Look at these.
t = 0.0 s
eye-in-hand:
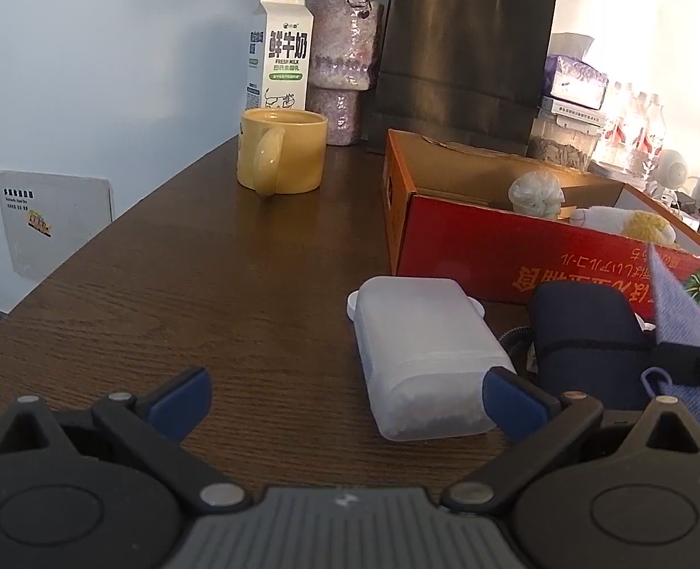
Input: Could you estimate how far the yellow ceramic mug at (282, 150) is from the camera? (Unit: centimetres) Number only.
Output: 40.1
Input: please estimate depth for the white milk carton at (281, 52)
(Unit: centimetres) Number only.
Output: 52.5
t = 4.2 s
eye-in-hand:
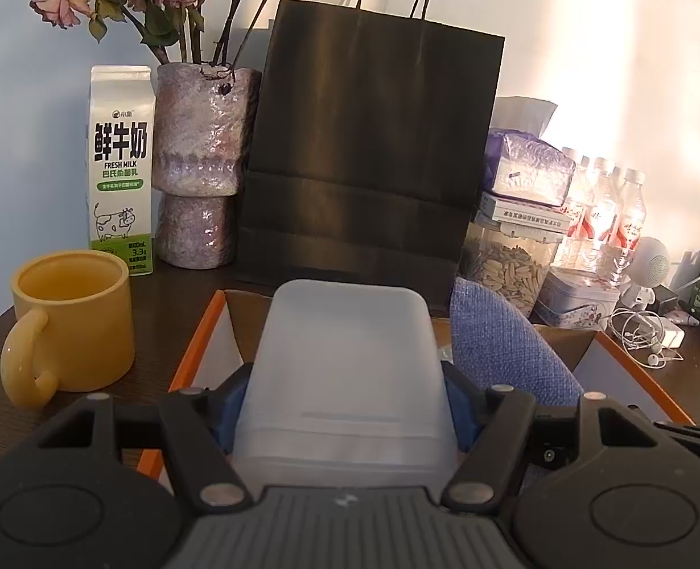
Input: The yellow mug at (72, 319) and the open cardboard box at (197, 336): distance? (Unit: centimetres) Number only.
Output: 9.2
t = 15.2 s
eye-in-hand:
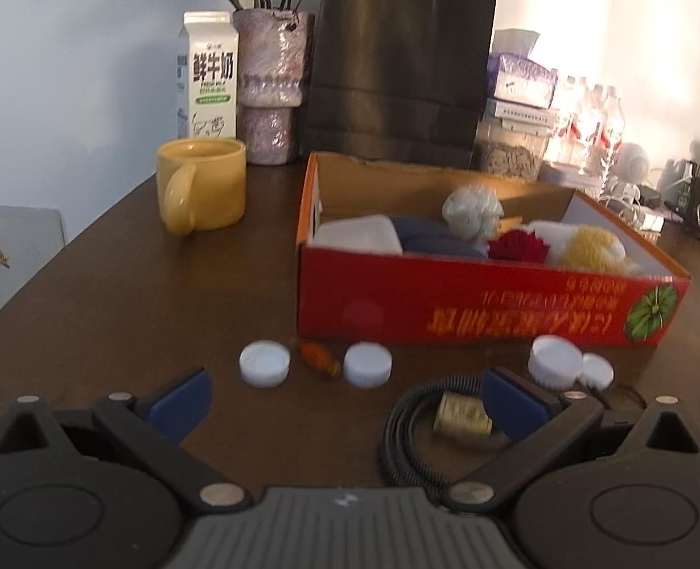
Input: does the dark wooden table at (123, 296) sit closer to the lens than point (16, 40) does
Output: Yes
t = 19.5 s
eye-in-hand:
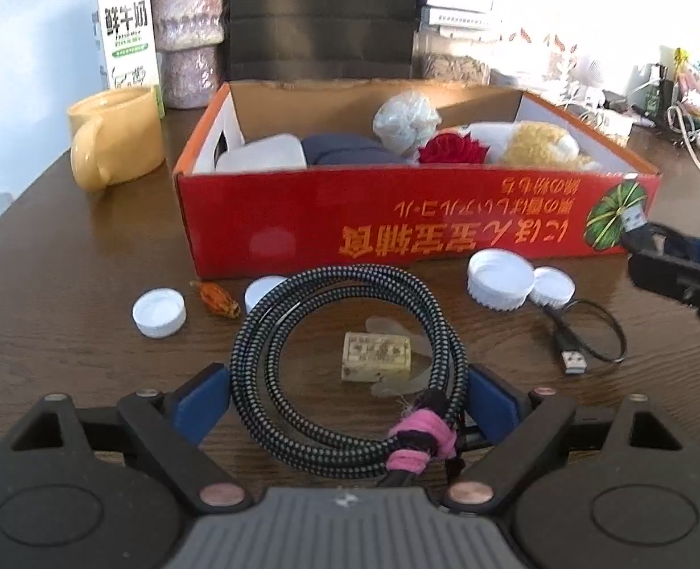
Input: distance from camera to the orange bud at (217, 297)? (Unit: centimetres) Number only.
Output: 22.4
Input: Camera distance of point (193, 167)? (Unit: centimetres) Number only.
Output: 22.5
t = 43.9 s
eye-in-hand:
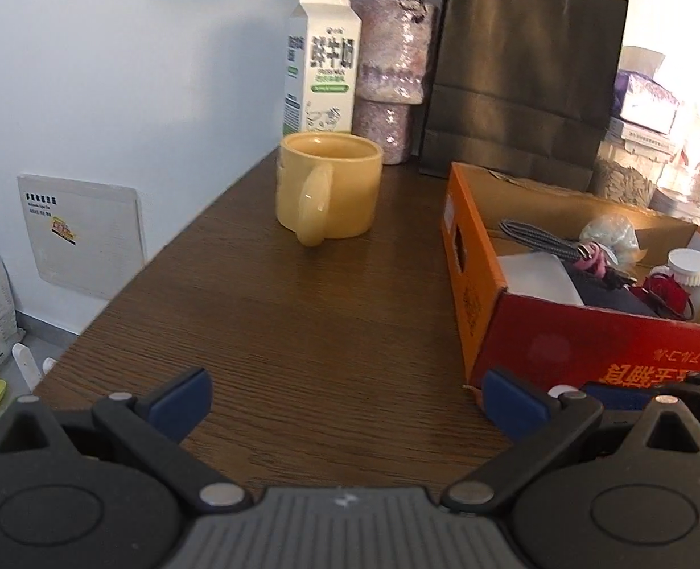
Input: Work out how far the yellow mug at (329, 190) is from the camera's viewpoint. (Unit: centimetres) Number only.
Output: 32.3
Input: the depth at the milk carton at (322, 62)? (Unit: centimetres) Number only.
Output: 46.9
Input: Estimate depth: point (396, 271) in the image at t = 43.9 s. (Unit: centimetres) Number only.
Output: 35.1
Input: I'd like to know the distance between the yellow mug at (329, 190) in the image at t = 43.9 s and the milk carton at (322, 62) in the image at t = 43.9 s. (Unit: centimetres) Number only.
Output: 24.6
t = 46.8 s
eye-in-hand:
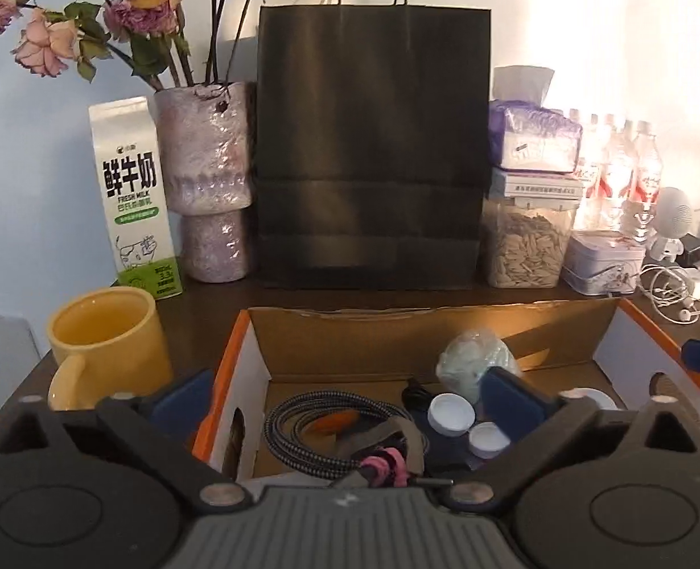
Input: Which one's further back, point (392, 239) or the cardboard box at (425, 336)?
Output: point (392, 239)
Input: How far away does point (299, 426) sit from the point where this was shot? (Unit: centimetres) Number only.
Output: 24.2
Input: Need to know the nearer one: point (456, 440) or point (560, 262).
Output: point (456, 440)
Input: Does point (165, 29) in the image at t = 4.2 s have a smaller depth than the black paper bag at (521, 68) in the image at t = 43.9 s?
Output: Yes
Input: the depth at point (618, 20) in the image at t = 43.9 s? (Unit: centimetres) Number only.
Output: 40.5
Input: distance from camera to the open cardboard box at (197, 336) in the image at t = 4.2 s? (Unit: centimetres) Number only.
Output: 23.9
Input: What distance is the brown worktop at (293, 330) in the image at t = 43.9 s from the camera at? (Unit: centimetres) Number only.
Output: 27.6
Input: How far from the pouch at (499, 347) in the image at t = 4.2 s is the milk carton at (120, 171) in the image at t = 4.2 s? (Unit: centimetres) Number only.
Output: 39.4
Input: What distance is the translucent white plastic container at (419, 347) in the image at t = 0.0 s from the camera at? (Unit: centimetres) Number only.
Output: 18.6
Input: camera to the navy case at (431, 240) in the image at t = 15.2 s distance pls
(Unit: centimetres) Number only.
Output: 33.3
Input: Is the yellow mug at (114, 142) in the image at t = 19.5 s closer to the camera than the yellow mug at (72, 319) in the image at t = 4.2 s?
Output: No
